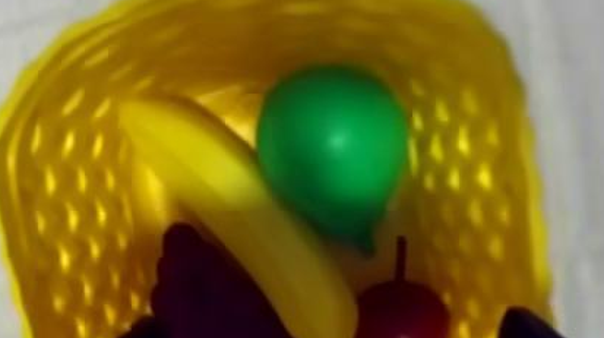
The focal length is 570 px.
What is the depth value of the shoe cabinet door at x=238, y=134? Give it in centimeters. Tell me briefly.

I don't see the shoe cabinet door anywhere in the frame.

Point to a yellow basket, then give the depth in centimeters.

x=496, y=193, 20.6 cm

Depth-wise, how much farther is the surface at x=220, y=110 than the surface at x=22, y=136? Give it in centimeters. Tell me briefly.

My estimate is 9.1 cm.

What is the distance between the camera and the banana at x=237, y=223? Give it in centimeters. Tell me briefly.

Its depth is about 23.6 cm.

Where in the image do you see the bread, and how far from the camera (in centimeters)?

No bread in view, so I can't say.

